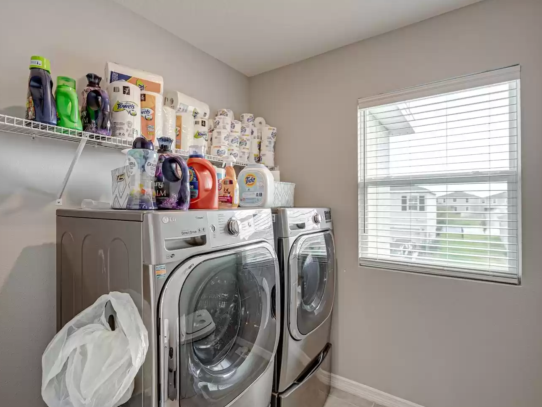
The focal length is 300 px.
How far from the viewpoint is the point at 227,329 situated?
136cm

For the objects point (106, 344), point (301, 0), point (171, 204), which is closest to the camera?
point (106, 344)

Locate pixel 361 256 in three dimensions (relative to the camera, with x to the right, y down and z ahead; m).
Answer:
(0.67, 0.40, 2.29)

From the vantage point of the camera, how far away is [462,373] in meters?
1.95

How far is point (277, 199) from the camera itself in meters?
2.22

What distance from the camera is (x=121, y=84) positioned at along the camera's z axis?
1.48m

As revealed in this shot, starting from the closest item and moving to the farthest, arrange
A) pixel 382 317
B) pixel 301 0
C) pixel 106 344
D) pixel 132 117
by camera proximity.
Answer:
pixel 106 344 → pixel 132 117 → pixel 301 0 → pixel 382 317

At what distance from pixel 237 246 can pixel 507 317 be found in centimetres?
166

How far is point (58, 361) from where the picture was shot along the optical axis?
0.96 meters

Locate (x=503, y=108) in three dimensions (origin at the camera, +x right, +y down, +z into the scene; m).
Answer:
(1.36, -0.56, 1.88)

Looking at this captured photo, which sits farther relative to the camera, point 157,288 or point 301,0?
point 301,0

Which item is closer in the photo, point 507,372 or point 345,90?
point 507,372

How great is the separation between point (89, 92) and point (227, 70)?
1480 mm

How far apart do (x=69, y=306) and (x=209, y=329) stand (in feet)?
2.36

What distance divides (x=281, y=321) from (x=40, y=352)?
1.24m

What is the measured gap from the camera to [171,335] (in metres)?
1.03

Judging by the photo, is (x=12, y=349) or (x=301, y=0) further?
(x=301, y=0)

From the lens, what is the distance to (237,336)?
1.42 m

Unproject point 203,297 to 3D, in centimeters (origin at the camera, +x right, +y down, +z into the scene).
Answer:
(-28, 38, 120)

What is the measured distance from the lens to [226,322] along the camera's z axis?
1.36 m

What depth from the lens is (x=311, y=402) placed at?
1.94 metres

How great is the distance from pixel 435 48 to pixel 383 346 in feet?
6.75

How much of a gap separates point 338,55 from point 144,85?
5.04 feet
